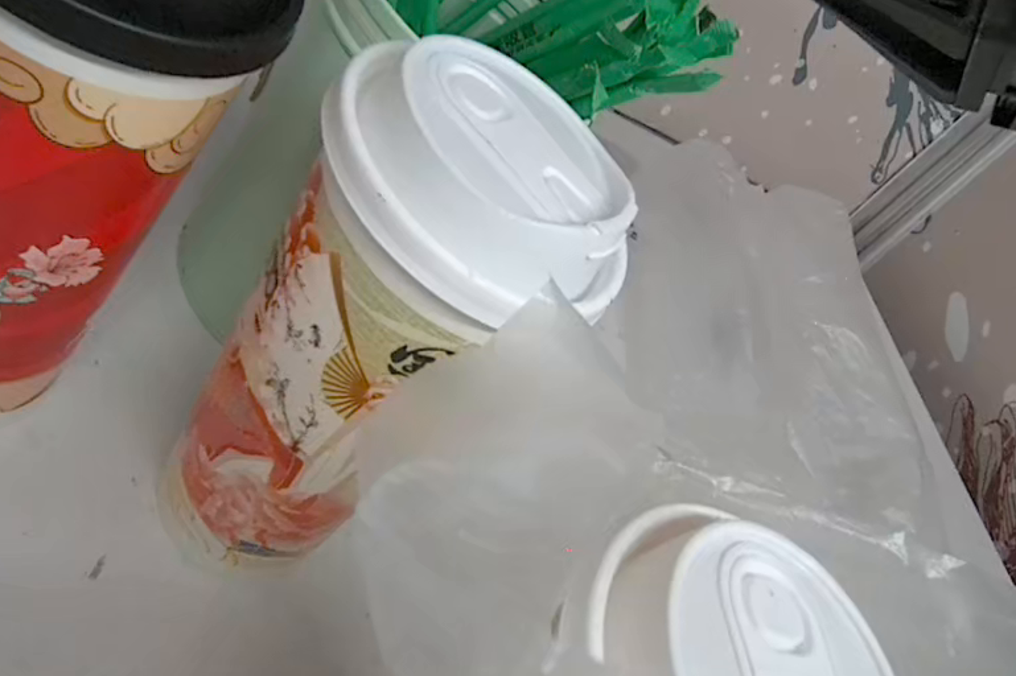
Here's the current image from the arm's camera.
1. How wide is the white lid at column 481, row 185, so I know how far to open the claw? [centimeters] Round it.
8
2. how far away is the white lid at column 481, row 185 from the camera in this shot
[centimeters] Round it.
21
